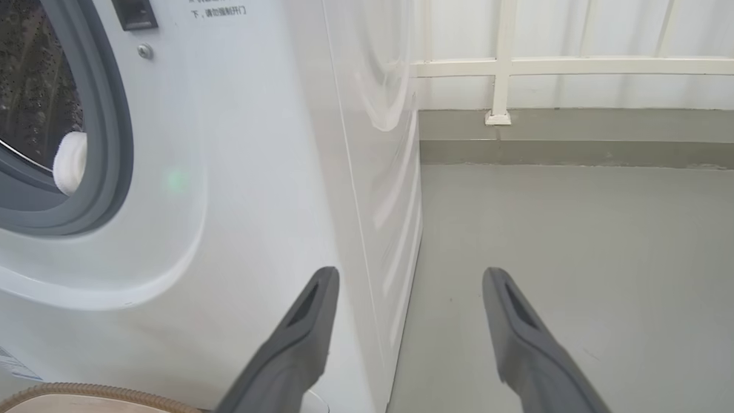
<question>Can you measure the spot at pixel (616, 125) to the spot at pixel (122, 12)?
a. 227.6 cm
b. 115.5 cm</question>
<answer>b</answer>
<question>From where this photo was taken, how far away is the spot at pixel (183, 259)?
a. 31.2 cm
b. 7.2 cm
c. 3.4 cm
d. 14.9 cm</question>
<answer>a</answer>
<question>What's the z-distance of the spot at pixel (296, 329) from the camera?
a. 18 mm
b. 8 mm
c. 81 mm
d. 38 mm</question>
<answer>c</answer>
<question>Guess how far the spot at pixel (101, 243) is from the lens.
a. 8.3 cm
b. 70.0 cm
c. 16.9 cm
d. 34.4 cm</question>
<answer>d</answer>
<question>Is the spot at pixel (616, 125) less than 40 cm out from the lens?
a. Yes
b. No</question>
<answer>b</answer>
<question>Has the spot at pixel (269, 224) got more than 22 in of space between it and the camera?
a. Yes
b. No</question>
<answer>b</answer>
